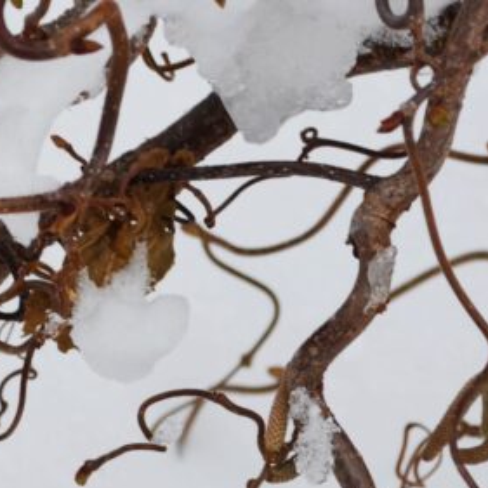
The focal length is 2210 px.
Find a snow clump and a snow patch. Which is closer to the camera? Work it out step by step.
Snow clump: pixel (127, 322), depth ≈ 82.3 cm
Snow patch: pixel (28, 120), depth ≈ 73.7 cm
Comparison: 73.7 < 82.3
Closer: snow patch
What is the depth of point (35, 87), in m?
0.735
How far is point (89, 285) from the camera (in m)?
0.817
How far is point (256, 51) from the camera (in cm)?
81.2
